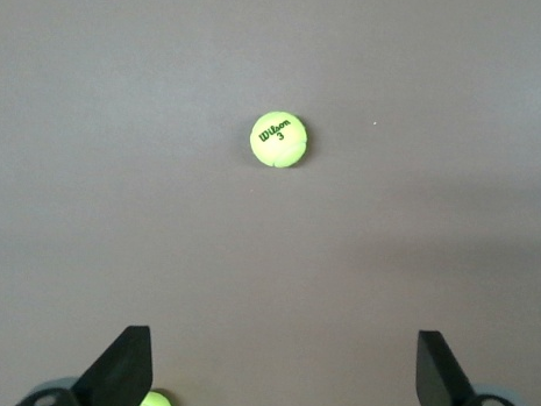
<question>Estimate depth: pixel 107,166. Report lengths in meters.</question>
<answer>0.627 m</answer>
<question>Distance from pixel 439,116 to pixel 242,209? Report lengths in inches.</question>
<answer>11.1 in</answer>
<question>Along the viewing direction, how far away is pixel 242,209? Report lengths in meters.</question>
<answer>0.608 m</answer>
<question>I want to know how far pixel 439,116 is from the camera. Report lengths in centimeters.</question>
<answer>55.2 cm</answer>
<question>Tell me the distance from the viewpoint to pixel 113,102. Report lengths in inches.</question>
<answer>24.2 in</answer>
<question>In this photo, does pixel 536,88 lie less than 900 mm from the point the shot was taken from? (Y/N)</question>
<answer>Y</answer>
